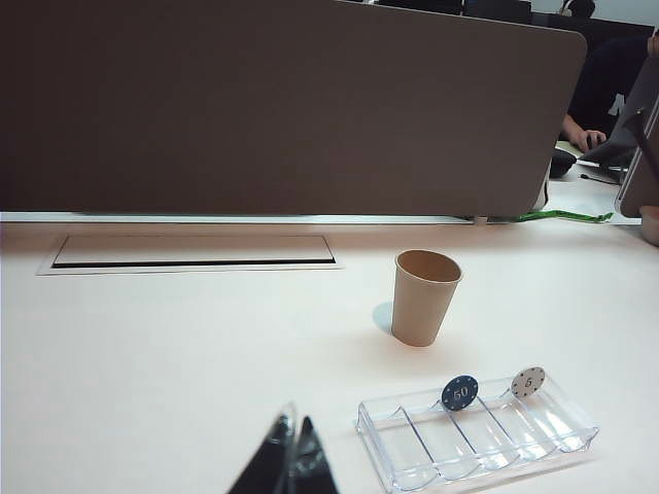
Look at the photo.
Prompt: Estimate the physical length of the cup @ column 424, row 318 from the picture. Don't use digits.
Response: Four inches

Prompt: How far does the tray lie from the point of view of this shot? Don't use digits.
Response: Sixteen inches

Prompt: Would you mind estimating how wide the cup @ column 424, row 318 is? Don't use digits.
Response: Two inches

